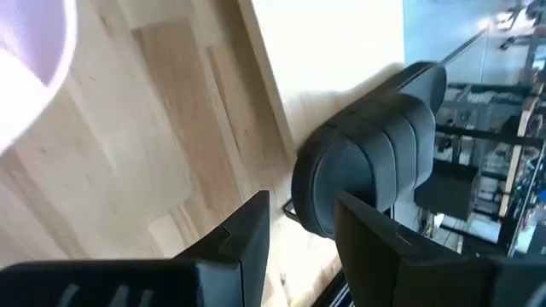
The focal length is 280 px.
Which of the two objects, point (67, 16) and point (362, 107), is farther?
point (362, 107)

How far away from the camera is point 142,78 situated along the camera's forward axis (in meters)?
0.167

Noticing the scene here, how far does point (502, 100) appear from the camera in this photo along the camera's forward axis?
2876mm

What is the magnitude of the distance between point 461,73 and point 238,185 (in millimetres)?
3791

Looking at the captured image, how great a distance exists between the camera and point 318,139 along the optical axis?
0.213 meters

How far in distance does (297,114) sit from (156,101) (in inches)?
3.81

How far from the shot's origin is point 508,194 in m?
3.192

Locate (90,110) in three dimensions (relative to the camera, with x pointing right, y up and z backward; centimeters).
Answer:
(-10.4, 2.4, -15.2)

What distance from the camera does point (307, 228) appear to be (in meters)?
0.221

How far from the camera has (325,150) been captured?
0.204 metres

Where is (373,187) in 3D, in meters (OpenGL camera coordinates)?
(0.075, -0.027, -0.221)

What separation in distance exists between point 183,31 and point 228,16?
0.124 feet

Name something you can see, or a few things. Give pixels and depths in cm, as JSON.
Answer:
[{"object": "shelved black slide", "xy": [367, 170], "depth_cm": 21.5}]

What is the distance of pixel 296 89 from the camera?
0.650 ft

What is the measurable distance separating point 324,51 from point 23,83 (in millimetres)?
177

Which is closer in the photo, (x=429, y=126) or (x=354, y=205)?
(x=354, y=205)

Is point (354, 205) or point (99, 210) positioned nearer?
point (354, 205)

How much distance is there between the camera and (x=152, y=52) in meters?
0.167
